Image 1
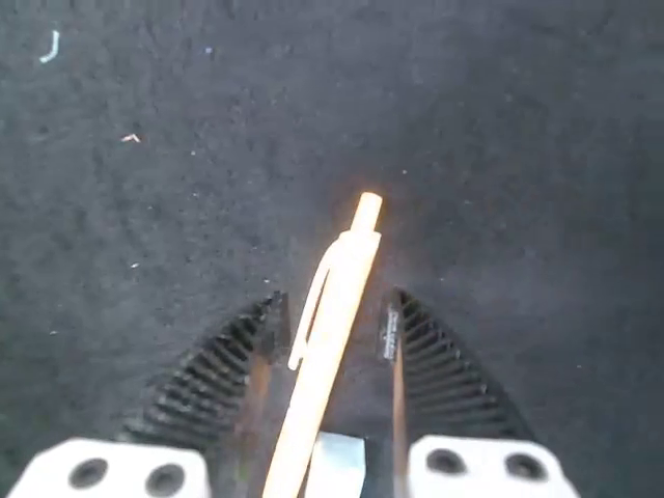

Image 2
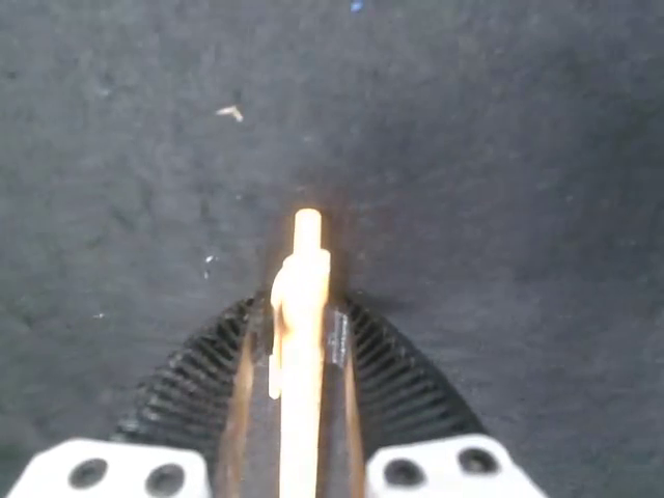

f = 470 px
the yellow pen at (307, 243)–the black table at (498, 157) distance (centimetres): 4.6
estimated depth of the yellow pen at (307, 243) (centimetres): 10.9
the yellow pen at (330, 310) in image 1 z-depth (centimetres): 12.3
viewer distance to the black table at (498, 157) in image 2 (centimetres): 10.1
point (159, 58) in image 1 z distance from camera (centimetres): 12.4
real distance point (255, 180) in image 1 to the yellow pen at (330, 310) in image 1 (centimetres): 4.2
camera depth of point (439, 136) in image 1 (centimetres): 12.6
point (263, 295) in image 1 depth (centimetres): 14.3
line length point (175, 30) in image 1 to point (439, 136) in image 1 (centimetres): 7.4
